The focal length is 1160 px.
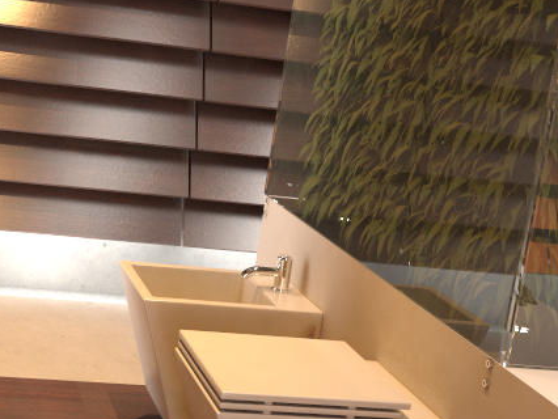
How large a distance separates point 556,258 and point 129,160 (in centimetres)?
251

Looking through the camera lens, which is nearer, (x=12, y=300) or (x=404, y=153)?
(x=404, y=153)

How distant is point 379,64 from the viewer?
109 inches

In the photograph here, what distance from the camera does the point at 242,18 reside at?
4415 millimetres

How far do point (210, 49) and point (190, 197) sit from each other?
0.57 m

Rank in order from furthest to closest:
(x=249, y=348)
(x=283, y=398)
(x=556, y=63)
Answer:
(x=249, y=348) → (x=283, y=398) → (x=556, y=63)

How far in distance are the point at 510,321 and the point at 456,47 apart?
60 cm

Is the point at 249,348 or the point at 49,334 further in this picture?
the point at 49,334

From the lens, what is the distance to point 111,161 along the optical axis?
14.3ft

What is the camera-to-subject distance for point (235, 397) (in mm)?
2176

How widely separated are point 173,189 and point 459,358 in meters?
2.27

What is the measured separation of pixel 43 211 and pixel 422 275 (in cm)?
219

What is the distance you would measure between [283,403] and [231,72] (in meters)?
2.39

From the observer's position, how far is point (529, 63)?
2.14m

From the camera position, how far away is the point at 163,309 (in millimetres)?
2840

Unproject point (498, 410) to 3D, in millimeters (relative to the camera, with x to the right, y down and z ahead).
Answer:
(387, 357, 2160)

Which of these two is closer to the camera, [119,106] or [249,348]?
[249,348]

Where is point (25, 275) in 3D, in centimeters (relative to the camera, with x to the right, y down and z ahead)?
(-99, 26, 449)

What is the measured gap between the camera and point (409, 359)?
2507mm

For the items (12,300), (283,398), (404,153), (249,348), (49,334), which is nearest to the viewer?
(283,398)

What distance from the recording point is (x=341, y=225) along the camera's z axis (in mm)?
2910

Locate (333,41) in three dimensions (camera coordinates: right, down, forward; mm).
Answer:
(141, -442, 3063)

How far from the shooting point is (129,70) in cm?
430
